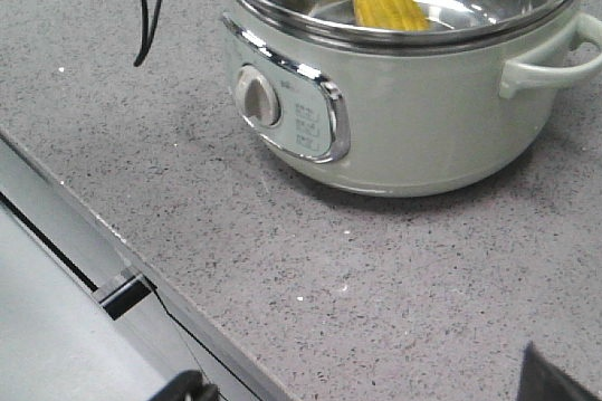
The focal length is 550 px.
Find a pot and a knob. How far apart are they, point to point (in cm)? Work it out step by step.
Pot: at (375, 112), depth ~ 32.1 cm
Knob: at (257, 99), depth ~ 34.6 cm
Offset across the image ~ 7.5 cm
Depth offset = 34.6 - 32.1 = 2.5 cm
Total distance = sqrt(offset across the image**2 + depth offset**2) = sqrt(7.5**2 + 2.5**2) = 7.9 cm
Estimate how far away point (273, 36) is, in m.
0.317
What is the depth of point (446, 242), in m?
0.387
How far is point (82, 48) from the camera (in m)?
0.525
